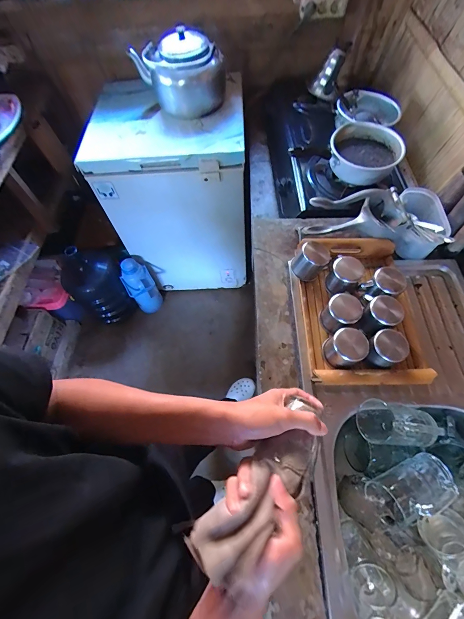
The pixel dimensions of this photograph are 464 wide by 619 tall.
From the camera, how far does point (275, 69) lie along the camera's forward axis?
1.21m

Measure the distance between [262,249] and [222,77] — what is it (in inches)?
28.25

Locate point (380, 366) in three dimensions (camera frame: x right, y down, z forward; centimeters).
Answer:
(28.3, 10.9, 55.4)

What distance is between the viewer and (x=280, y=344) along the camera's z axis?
0.61 m

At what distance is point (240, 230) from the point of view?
1318mm

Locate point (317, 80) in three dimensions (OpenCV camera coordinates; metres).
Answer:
(0.301, -0.803, 1.020)

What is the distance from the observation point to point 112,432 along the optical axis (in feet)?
1.20

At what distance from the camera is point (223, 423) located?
0.35 meters

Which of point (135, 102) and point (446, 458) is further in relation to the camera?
point (135, 102)

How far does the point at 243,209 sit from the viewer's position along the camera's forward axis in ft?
3.95

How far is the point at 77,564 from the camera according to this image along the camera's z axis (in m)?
0.22

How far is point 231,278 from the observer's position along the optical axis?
159.8 centimetres

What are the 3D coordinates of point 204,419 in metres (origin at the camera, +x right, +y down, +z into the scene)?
(-0.034, 0.135, 0.356)

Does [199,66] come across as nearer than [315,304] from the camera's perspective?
No

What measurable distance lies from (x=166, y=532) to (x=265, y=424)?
0.17 m

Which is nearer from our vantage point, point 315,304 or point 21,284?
point 315,304

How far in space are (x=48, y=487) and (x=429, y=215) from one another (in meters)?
0.90

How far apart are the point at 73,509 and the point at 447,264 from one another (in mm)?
842

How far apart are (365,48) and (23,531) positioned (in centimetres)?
169.3

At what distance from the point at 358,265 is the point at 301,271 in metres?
0.12

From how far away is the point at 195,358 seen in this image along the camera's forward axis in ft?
5.32

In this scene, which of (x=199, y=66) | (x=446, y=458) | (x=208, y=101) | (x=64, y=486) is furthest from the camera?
(x=208, y=101)

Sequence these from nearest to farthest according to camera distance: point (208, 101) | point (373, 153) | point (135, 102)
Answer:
point (373, 153) < point (208, 101) < point (135, 102)
